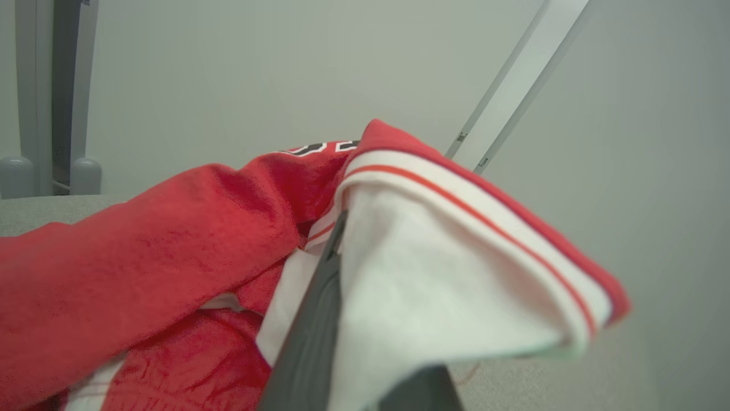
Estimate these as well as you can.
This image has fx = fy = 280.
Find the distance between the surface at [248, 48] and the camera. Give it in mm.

477 millimetres

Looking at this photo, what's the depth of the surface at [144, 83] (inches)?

16.3 inches

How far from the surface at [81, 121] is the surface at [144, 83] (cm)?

10.5 centimetres

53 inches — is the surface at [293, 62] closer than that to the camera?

Yes

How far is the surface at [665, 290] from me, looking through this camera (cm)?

58.9 centimetres

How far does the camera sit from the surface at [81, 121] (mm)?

395 millimetres

